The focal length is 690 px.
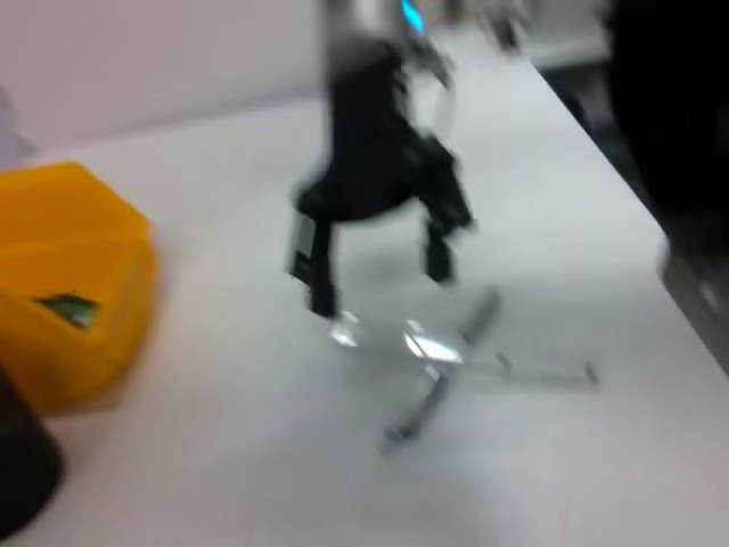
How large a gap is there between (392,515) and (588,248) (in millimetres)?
265

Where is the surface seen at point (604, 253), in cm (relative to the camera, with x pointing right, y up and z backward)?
(18.3, 1.7, -51.6)

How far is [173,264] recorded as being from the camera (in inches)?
24.28

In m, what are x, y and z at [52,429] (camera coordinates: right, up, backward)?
(-0.203, -0.102, -0.469)

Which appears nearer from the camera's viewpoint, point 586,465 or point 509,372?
point 586,465

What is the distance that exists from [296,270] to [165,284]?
221 millimetres

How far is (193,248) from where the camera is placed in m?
0.633

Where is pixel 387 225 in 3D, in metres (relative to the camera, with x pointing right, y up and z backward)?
(0.027, 0.045, -0.606)

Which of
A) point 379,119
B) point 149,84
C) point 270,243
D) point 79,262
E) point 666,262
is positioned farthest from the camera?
point 149,84

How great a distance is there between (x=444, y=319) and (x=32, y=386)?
28.1 centimetres

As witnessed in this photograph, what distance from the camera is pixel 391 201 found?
15.12 inches

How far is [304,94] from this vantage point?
85.0cm

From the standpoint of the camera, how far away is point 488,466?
0.380 m

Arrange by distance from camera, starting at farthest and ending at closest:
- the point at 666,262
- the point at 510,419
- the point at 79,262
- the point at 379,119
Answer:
the point at 79,262, the point at 666,262, the point at 510,419, the point at 379,119

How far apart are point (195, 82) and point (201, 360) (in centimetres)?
44.8

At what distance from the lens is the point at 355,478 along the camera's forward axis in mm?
390

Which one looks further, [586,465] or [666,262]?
[666,262]

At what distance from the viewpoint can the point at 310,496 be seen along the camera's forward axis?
1.264 feet

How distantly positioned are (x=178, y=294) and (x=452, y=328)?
0.237 m

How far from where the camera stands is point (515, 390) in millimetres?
421

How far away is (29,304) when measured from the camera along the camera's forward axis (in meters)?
0.414

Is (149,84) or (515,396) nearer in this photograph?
(515,396)

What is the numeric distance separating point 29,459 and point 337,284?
9.70 inches
